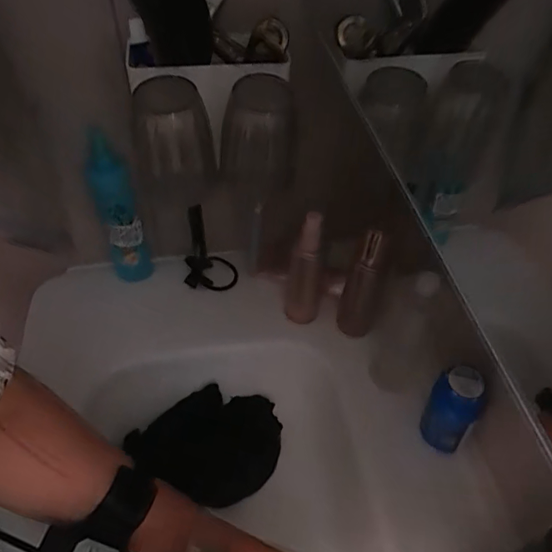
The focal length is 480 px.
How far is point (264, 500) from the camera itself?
1.848 ft

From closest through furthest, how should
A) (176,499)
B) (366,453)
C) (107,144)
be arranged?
(176,499)
(107,144)
(366,453)

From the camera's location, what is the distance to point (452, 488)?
496mm

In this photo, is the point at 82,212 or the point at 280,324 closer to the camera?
the point at 82,212

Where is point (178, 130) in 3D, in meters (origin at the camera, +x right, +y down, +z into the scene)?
(-0.079, -0.118, 0.393)

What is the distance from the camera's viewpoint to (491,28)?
44.5 centimetres

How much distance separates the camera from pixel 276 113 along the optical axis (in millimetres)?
389

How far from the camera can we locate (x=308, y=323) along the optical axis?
60.9cm

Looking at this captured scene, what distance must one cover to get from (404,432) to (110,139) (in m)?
0.439

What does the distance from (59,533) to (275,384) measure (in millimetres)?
300

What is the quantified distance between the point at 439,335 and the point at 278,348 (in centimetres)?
19.9

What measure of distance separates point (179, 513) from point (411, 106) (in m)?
0.399

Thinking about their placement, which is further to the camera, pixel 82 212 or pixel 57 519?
pixel 82 212

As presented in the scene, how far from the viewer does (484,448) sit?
1.598ft

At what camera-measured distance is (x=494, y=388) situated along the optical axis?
472 millimetres

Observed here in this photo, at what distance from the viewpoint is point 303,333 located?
0.600 m

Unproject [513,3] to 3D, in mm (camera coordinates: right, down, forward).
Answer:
(204, -235, 420)

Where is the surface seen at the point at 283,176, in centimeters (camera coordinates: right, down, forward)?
(0.8, -10.0, 48.8)

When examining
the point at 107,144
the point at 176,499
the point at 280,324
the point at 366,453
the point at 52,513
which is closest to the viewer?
the point at 52,513

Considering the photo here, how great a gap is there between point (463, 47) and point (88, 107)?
0.362m

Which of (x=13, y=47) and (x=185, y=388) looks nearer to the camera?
(x=13, y=47)

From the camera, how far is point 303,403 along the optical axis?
1.965 feet

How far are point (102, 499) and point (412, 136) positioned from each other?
424 mm
